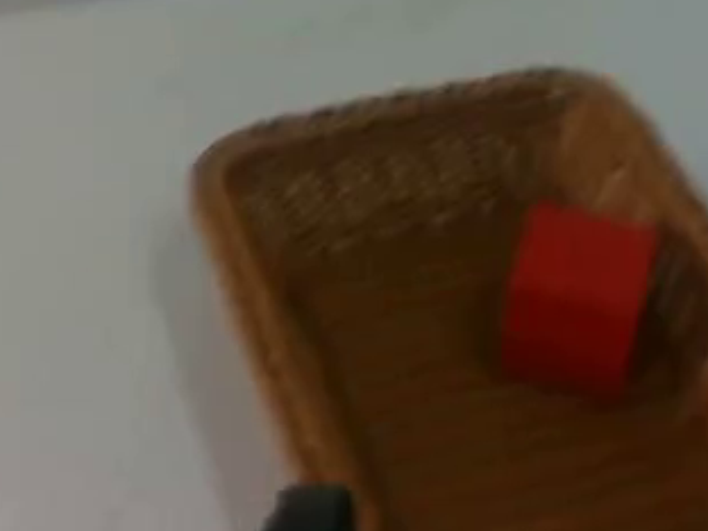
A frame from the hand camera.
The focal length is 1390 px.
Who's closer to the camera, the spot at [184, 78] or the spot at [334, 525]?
The spot at [334, 525].
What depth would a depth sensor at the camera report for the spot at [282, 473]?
536 mm.
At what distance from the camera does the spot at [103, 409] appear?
563 mm.
